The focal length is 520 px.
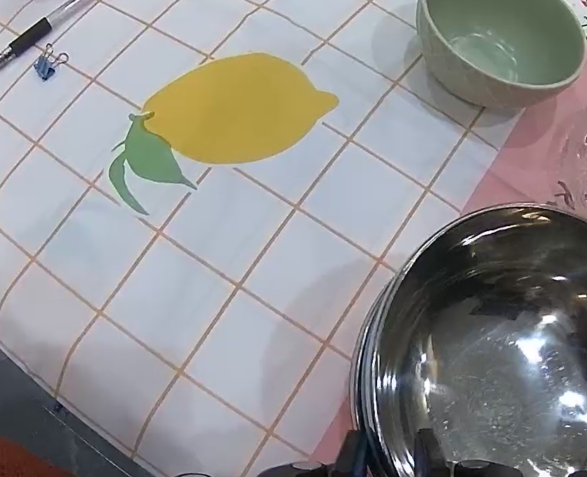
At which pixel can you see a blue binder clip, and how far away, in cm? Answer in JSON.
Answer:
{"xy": [49, 62], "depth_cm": 28.9}

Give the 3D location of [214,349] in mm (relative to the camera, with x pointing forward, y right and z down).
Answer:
(239, -38, 50)

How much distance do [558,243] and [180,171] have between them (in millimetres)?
184

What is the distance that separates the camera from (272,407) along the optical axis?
0.755 ft

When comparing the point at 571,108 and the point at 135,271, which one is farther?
the point at 571,108

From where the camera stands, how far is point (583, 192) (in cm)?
27.6

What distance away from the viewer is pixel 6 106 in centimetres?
28.0

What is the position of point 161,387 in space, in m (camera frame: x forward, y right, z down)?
(0.232, -0.063, 0.066)

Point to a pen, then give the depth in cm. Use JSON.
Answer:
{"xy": [66, 13], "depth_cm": 30.4}

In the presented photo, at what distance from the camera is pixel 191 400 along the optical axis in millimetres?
230

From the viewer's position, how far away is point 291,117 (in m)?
0.281

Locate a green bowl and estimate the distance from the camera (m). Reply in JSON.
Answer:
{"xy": [498, 36], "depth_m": 0.289}

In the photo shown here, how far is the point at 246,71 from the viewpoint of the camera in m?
0.290

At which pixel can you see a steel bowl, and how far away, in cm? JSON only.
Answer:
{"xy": [536, 355], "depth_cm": 18.5}

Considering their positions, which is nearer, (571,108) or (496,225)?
(496,225)

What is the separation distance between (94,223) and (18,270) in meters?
0.048

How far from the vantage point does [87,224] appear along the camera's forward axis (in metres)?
0.256

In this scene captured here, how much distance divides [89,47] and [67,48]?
0.016 meters

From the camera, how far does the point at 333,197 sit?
266 millimetres

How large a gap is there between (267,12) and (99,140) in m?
0.125

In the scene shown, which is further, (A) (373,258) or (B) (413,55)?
(B) (413,55)
